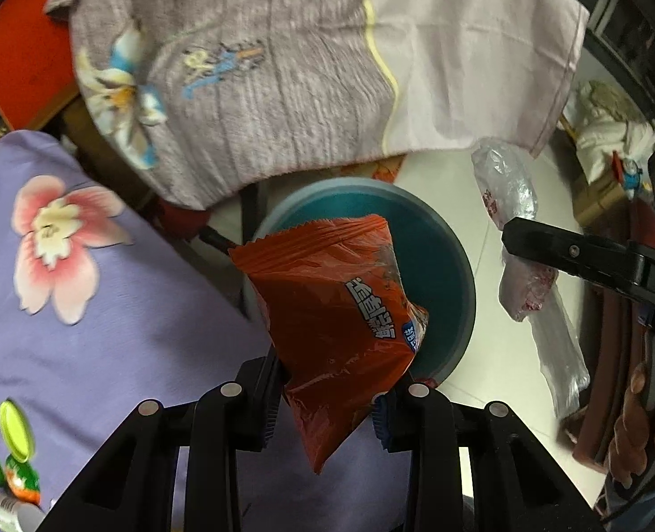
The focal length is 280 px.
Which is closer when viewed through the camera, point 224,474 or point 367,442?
point 224,474

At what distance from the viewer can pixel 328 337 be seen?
3.45 inches

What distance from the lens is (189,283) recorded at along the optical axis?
0.18m

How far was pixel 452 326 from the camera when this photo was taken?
0.27m

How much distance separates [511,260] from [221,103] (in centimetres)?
32.7

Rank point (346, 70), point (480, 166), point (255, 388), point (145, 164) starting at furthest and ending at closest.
1. point (145, 164)
2. point (346, 70)
3. point (480, 166)
4. point (255, 388)

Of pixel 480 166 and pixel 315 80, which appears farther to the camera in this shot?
pixel 315 80

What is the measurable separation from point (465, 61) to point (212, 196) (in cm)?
48.2

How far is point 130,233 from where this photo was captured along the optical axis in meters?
0.19

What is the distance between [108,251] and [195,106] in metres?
0.23

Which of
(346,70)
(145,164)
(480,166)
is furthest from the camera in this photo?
(145,164)

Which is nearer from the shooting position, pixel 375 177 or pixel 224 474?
pixel 224 474

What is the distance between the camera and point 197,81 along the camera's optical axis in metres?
0.27

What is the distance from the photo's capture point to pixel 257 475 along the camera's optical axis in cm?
11.7

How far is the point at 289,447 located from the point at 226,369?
58 millimetres

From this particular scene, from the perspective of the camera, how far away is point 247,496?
11.0 cm

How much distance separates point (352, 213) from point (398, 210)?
5.5 cm

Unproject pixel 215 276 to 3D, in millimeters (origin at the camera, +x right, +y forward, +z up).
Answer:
(-290, 673, -27)

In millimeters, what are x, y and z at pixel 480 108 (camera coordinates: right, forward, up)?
(286, 390, 293)

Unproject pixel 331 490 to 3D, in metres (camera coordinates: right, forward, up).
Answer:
(0.003, 0.120, -0.130)

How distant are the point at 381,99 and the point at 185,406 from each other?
383 millimetres

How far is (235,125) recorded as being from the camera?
0.882 ft

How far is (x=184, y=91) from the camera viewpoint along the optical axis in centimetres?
27.6
